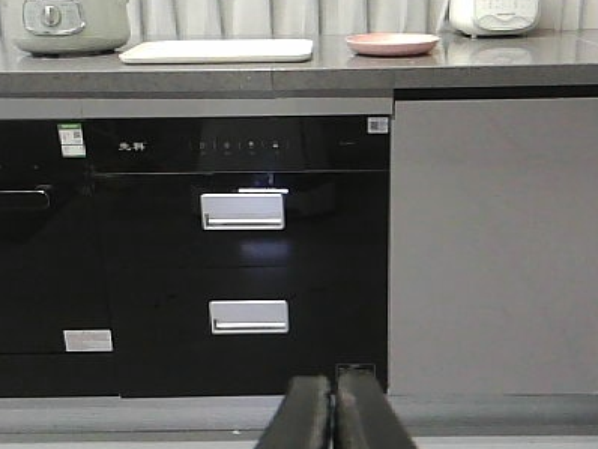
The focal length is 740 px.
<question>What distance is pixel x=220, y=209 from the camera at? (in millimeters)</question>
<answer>1492</answer>
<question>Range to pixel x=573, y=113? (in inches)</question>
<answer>54.3</answer>
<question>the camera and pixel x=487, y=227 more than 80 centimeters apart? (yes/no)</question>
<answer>yes</answer>
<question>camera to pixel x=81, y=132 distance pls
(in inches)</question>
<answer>57.0</answer>
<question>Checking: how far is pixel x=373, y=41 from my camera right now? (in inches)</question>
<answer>62.7</answer>
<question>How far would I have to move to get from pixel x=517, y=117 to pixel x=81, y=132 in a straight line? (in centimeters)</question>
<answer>82.5</answer>
